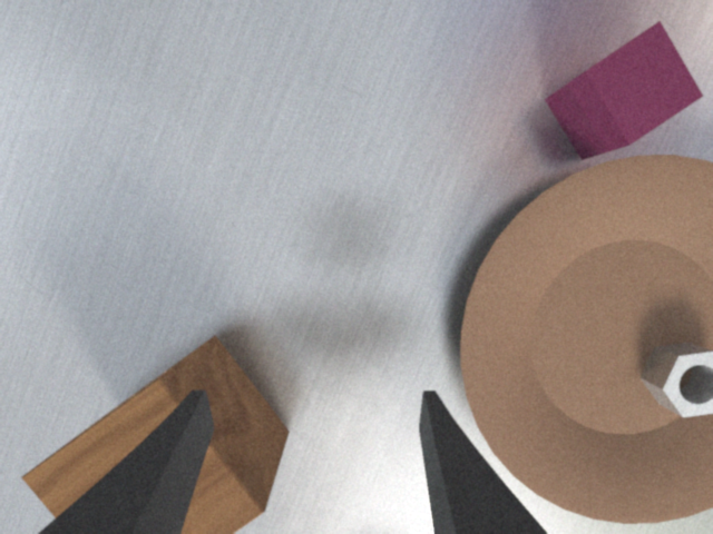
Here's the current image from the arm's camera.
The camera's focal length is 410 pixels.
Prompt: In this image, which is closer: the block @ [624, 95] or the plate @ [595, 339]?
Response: Looking at the block @ [624, 95] and the plate @ [595, 339], the camera sits closer to the block.

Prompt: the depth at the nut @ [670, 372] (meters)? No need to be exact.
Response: The photo places the nut @ [670, 372] at a depth of 0.17 m.

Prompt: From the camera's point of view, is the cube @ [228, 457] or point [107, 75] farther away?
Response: Measured from the camera, the farther of point [107, 75] and the cube @ [228, 457] is point [107, 75].

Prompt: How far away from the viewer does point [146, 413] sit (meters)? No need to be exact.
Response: The range from the camera to point [146, 413] is 0.13 m.

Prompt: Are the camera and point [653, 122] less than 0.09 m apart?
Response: No

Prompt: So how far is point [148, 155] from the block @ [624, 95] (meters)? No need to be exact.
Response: The real-world distance between point [148, 155] and the block @ [624, 95] is approximately 0.18 m.

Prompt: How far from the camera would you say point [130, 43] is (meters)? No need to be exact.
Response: Seen from the camera, point [130, 43] lies at a depth of 0.17 m.

